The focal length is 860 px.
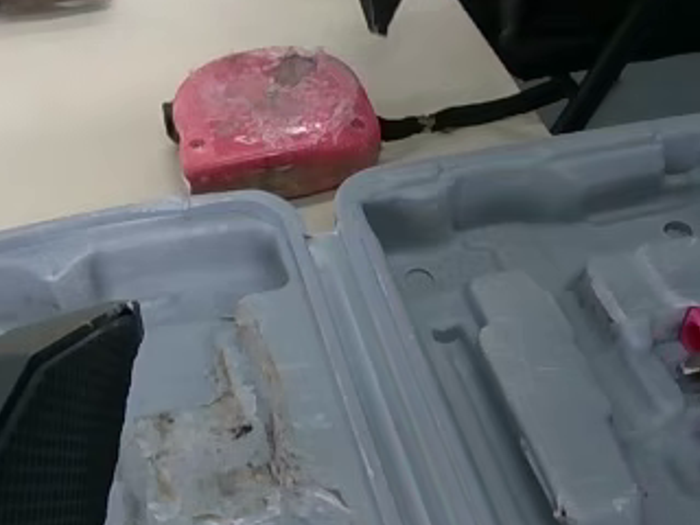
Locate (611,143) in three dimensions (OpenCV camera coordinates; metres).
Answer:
(0.071, -0.032, 0.232)

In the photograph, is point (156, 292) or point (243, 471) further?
point (156, 292)

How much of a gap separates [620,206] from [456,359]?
0.246 ft

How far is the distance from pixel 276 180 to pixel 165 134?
0.175 ft

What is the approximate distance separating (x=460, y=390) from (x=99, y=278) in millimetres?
95

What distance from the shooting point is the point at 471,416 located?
0.177 metres

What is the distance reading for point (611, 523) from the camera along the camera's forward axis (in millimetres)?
157

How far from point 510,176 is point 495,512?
99mm

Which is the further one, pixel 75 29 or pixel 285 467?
pixel 75 29

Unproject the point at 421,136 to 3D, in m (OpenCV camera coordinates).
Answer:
(0.022, -0.040, 0.272)

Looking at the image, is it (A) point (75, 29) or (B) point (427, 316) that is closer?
(B) point (427, 316)

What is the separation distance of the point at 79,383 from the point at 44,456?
0.011 m

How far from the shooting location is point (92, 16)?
33.4 cm

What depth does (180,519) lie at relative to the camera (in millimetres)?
168

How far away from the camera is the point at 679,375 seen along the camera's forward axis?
185 mm

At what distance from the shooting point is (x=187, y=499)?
171mm

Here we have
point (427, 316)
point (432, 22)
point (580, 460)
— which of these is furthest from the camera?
point (432, 22)

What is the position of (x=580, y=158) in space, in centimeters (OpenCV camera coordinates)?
(6.1, -2.8, 23.0)

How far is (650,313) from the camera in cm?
19.2

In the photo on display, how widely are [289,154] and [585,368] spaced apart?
0.349 ft

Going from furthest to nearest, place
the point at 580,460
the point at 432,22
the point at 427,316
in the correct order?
1. the point at 432,22
2. the point at 427,316
3. the point at 580,460

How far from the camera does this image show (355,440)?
17.2 centimetres

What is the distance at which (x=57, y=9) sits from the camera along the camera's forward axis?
34.0 centimetres
